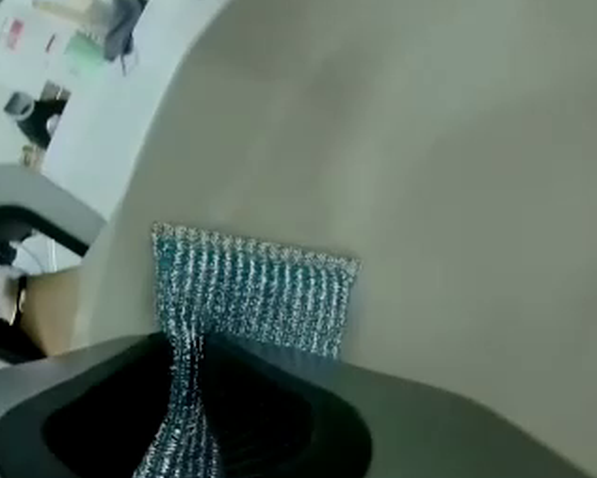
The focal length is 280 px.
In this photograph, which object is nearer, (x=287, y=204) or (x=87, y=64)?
(x=287, y=204)

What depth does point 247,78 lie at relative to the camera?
0.097 m

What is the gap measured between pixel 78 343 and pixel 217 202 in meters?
0.088

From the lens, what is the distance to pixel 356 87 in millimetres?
111

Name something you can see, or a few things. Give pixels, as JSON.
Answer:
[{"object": "teal mesh scrubber", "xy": [238, 298]}]

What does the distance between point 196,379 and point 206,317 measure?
2.6 cm

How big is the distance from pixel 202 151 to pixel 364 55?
75mm

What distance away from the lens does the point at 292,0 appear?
0.084m

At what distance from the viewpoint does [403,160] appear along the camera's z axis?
0.123 metres

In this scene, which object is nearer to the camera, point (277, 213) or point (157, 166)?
point (157, 166)

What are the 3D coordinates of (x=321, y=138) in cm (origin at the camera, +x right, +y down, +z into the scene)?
(1.1, -4.2, 12.0)

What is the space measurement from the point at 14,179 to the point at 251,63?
120mm

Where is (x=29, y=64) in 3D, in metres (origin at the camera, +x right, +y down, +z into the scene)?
(-1.335, -0.920, 0.858)

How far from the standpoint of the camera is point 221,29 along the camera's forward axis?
0.283 ft

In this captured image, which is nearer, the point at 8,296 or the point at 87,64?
the point at 8,296

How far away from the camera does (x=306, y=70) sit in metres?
0.103

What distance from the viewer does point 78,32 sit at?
15.50 inches

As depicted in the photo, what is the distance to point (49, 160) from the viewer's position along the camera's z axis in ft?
1.688
